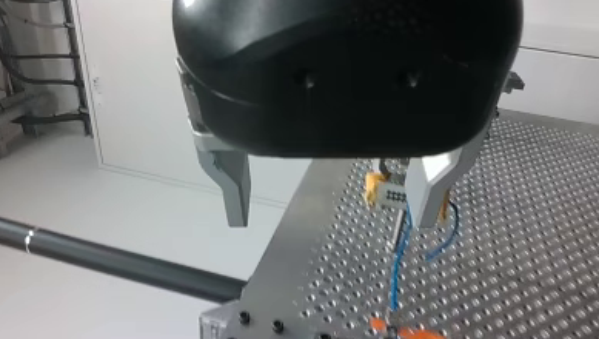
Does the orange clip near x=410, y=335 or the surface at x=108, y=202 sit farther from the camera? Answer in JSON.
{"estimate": "surface at x=108, y=202"}

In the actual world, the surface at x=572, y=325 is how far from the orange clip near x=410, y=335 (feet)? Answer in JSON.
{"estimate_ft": 0.5}

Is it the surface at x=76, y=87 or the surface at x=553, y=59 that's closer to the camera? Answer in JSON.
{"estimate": "surface at x=553, y=59"}

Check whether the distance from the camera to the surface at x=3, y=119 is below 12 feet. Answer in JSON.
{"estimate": true}

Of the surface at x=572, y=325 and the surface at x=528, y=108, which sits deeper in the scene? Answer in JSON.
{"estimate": "surface at x=528, y=108"}

